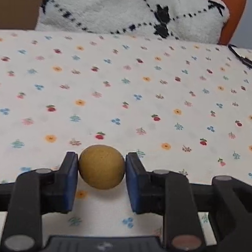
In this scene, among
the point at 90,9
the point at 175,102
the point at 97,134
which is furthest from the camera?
the point at 90,9

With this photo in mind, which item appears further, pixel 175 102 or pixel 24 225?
pixel 175 102

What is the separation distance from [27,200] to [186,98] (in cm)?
22.2

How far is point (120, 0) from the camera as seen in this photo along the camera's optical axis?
62.6cm

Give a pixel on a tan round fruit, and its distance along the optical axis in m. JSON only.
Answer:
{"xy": [101, 171], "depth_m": 0.149}

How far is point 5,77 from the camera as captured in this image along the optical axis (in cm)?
23.6

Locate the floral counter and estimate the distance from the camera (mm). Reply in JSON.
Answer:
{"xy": [106, 85], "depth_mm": 263}

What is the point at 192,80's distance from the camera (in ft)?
1.001

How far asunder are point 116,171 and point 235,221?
87mm

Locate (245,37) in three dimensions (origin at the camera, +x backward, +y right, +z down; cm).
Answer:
(-141.1, 66.0, -46.6)

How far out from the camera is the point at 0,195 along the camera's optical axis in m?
0.095

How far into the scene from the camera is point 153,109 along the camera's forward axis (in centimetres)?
25.5

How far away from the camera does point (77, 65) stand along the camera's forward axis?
274mm

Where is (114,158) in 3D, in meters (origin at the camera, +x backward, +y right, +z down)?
(-0.153, -0.006, 0.018)

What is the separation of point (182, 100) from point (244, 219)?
0.689 ft

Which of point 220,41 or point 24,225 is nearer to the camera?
point 24,225

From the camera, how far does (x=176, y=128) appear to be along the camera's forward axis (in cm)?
24.5

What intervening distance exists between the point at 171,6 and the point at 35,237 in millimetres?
699

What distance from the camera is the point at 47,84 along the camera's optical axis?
243mm
